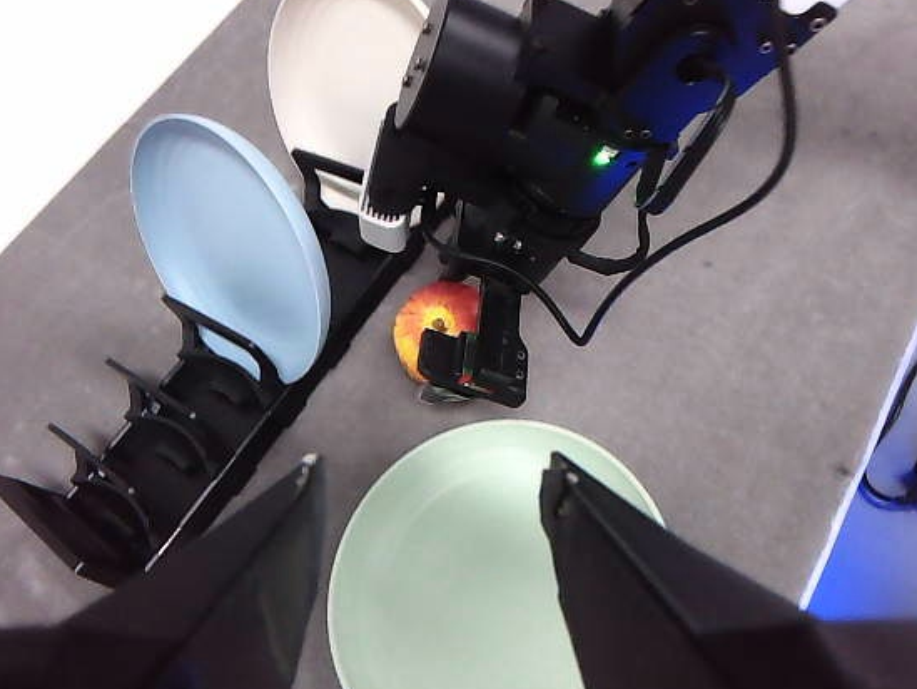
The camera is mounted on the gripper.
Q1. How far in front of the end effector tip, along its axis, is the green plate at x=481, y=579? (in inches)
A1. About 10.3 in.

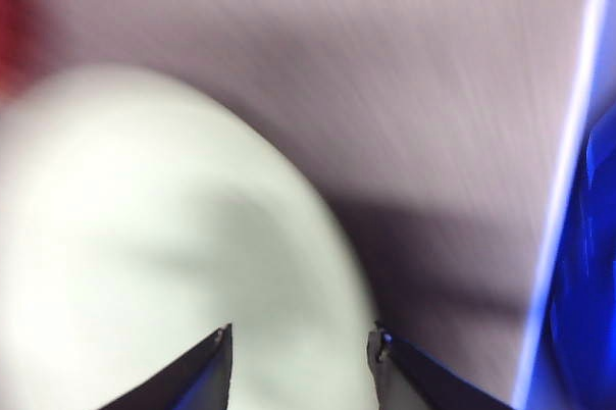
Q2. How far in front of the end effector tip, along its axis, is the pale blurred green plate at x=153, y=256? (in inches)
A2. About 3.6 in.

